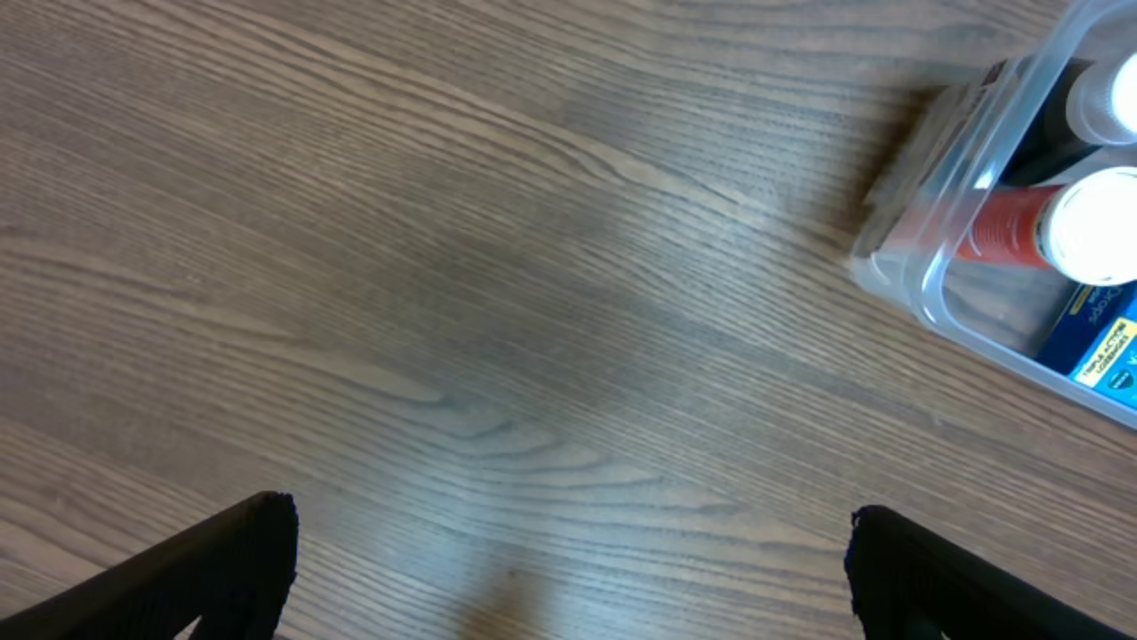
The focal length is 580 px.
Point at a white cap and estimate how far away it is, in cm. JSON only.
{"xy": [1104, 91], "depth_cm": 18.9}
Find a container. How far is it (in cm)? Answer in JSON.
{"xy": [988, 303], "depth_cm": 30.8}
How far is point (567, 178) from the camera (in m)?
0.31
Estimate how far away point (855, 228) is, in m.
0.31
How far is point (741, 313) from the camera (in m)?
0.32
